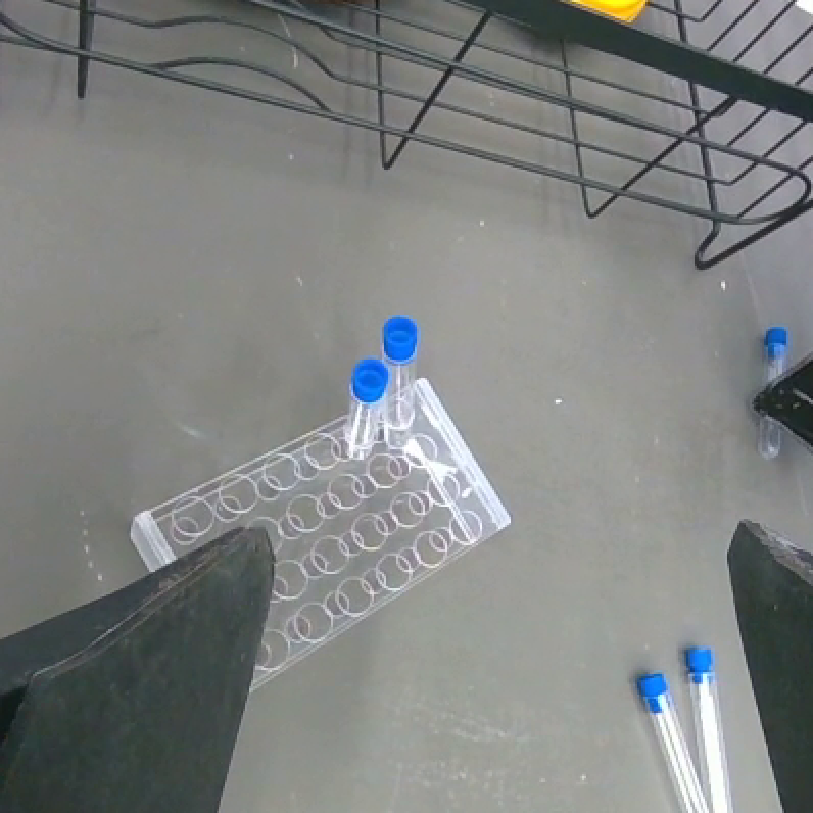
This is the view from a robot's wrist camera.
Q: Someone facing the camera is told to glance toward the blue-capped test tube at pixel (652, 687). With 12 o'clock straight ahead, should they glance nearer 3 o'clock or 9 o'clock?
A: 9 o'clock
Q: Moving the rack at pixel (760, 92) which way, left or right, would make it less off-centre in the picture?
A: left
Q: Which border of the frame, right or left, lies furthest from the blue-capped test tube?
A: left
